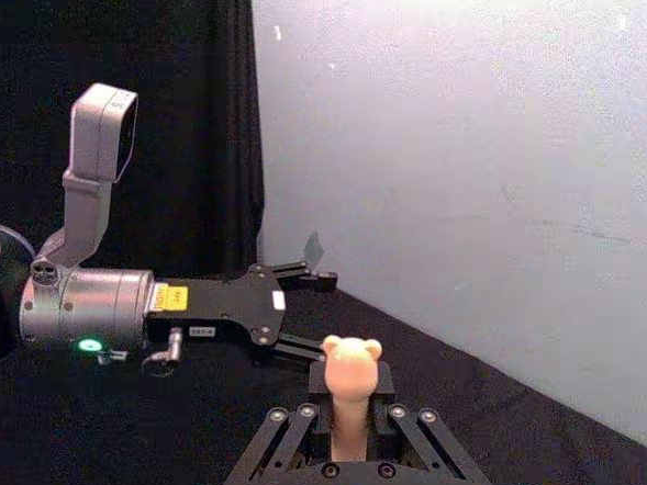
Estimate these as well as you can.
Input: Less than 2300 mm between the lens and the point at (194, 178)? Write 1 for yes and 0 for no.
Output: 1
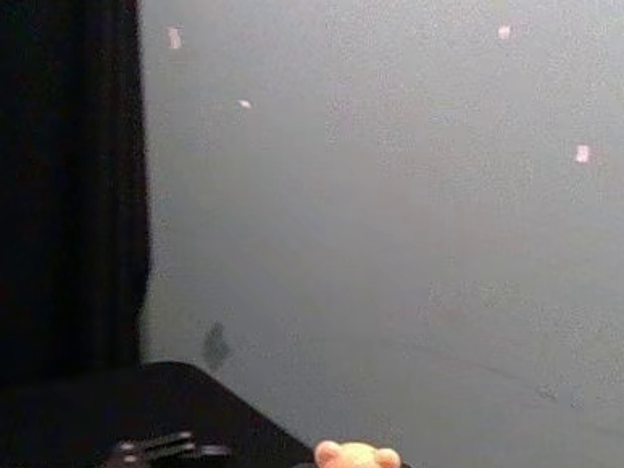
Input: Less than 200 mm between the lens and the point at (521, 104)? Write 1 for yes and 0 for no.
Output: 0
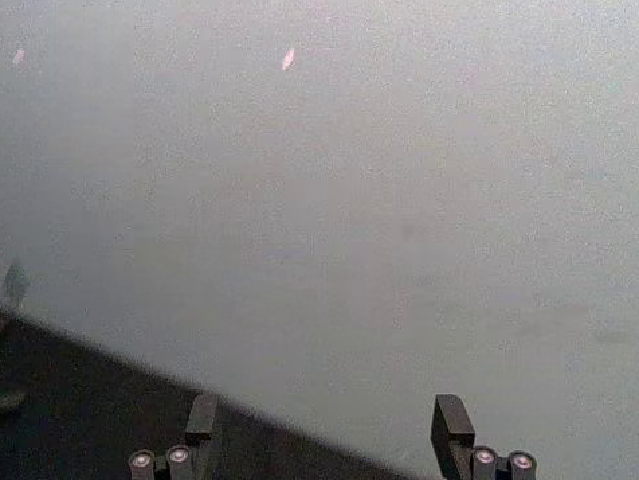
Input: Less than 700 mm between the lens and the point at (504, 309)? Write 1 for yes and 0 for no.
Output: 1
